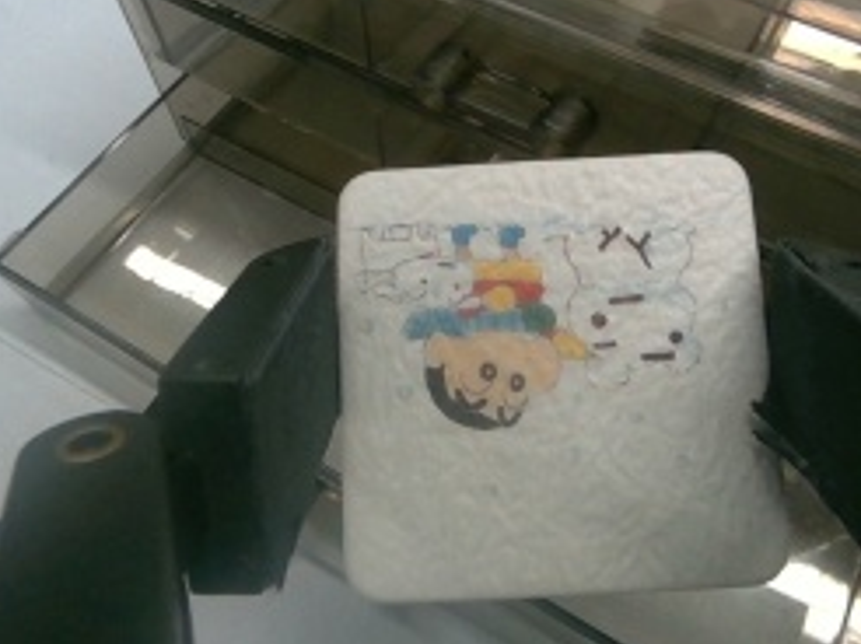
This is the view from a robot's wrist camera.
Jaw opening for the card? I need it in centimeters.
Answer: Roughly 4.8cm.
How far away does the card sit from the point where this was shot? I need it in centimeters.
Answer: Roughly 8.3cm.
